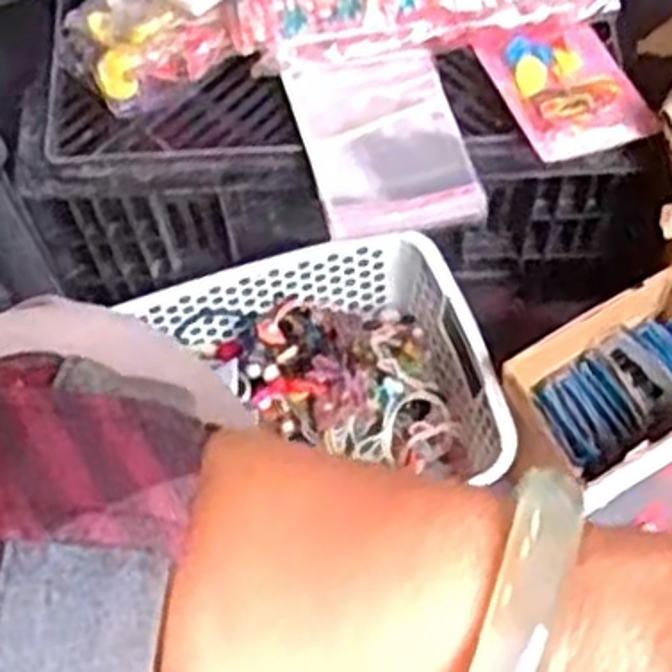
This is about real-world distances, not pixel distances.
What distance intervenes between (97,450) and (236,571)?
1.37 inches

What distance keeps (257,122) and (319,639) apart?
0.549 metres

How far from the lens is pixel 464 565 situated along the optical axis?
212 millimetres

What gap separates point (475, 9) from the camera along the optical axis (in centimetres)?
67.3

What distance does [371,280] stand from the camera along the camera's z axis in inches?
31.56

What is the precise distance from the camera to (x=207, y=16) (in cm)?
68.2

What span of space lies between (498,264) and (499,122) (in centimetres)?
14.0

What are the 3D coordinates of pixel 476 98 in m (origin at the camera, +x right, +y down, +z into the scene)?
(0.090, -0.152, 0.709)

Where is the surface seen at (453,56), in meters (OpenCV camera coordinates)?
(0.075, -0.178, 0.706)

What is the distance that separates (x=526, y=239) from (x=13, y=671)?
604 mm

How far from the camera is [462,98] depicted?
0.709 metres

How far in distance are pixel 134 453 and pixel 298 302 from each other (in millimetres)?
583

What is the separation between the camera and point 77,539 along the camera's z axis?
207mm

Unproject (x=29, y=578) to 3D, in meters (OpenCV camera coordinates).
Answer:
(-0.055, 0.043, 0.209)

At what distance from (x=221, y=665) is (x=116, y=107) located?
1.701 ft

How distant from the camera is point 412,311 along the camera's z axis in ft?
2.697

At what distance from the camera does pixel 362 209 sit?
0.662m

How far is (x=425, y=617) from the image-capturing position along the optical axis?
0.211 metres
